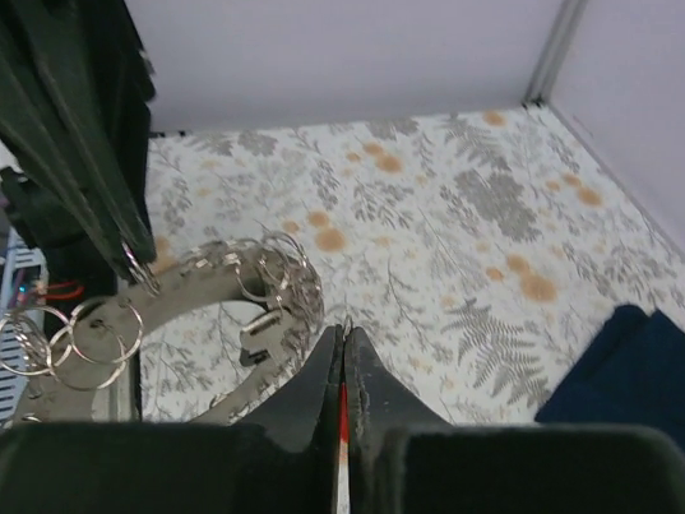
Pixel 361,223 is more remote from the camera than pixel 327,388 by 56 centimeters.
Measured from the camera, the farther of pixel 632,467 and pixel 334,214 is pixel 334,214.
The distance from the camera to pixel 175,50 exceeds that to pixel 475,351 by 17 centimeters.
